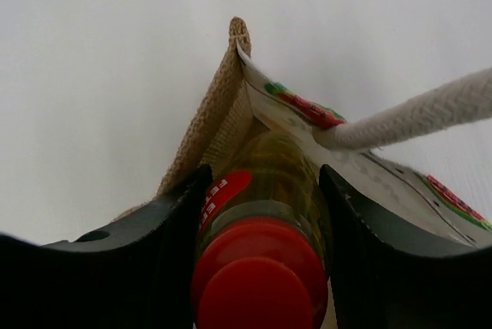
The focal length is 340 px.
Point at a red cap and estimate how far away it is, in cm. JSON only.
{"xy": [260, 275], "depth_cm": 6.9}
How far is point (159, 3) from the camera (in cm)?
28.5
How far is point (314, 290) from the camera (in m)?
0.07
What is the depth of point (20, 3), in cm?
28.4
